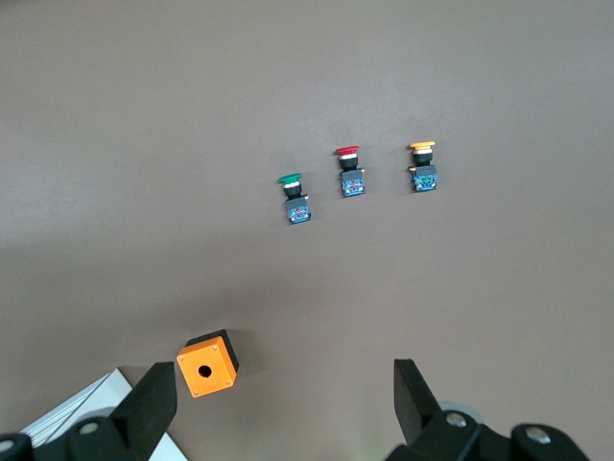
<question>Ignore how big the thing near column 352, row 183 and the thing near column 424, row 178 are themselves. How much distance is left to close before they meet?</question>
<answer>About 7.8 cm.</answer>
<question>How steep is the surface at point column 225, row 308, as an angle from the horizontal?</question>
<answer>About 0 degrees.</answer>
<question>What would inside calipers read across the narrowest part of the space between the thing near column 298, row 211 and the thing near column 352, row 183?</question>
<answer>About 5.5 cm.</answer>
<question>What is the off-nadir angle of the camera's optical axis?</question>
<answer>About 9 degrees.</answer>
